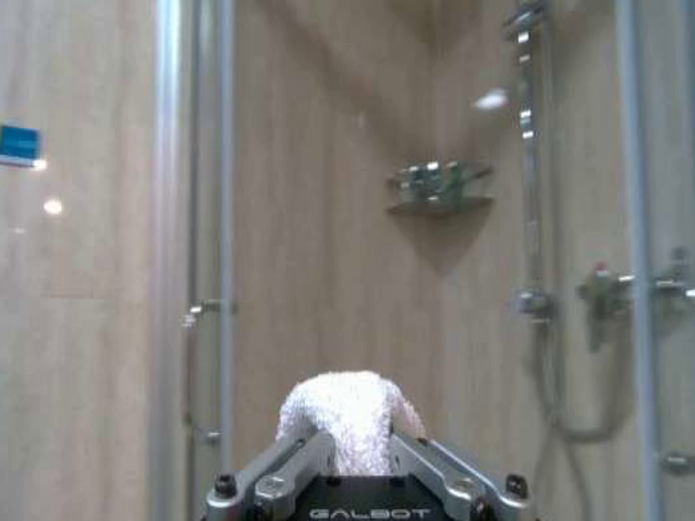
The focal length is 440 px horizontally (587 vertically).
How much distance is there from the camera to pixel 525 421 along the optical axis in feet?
3.627

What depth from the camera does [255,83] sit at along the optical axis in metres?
1.162

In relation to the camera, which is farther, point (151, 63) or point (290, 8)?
point (290, 8)

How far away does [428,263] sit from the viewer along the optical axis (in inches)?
55.09

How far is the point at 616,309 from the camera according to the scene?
91.5cm

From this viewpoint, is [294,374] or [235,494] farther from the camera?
[294,374]

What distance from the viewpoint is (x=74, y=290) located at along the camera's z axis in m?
0.910

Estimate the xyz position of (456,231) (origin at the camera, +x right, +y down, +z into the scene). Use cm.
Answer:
(33.9, -6.7, 137.6)

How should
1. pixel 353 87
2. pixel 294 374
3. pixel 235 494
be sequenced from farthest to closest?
pixel 353 87 > pixel 294 374 > pixel 235 494

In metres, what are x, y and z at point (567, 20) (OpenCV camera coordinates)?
(0.519, -0.424, 1.059)

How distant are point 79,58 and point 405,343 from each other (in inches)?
39.60

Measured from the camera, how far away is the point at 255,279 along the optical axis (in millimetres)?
1106

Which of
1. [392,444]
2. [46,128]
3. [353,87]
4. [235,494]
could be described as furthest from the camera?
[353,87]

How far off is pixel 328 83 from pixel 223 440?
88.9 centimetres

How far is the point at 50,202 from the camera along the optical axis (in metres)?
0.908

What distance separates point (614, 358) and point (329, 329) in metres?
0.673

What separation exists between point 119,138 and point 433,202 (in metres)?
0.859

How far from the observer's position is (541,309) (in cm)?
106.6

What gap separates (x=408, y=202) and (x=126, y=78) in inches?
31.36

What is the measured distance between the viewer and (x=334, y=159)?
1272 mm

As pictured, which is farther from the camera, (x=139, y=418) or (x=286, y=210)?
(x=286, y=210)

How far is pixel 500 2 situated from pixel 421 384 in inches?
33.38

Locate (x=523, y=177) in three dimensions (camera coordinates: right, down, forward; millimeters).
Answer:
(462, -164, 1167)
